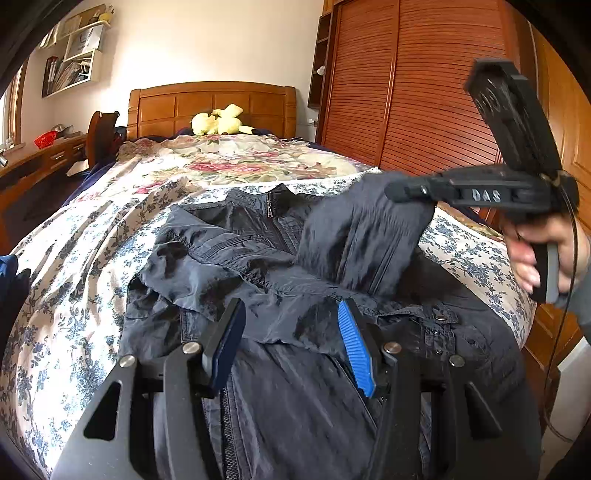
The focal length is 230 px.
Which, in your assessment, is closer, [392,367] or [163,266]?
[392,367]

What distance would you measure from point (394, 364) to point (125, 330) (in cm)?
27.4

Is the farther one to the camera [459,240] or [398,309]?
[459,240]

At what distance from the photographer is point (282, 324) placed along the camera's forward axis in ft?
0.75

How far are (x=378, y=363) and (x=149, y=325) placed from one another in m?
0.25

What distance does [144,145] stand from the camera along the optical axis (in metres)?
1.15

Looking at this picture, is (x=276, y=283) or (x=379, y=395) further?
(x=276, y=283)

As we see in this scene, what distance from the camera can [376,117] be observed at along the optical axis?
1090 millimetres

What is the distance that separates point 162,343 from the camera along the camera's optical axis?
19.8 centimetres

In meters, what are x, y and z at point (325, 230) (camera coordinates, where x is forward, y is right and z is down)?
(0.277, 0.040, -0.018)

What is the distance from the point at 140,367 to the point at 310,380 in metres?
0.16

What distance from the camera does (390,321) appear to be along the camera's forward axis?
0.793 feet

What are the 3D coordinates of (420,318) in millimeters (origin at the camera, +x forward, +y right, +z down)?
(239, 159, 90)

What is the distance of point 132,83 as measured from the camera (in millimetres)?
1115

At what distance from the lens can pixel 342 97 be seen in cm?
132.6

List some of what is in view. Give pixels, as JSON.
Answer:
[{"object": "floral bed", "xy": [74, 258]}]

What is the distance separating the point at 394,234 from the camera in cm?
23.2

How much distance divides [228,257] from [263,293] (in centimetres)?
8.0
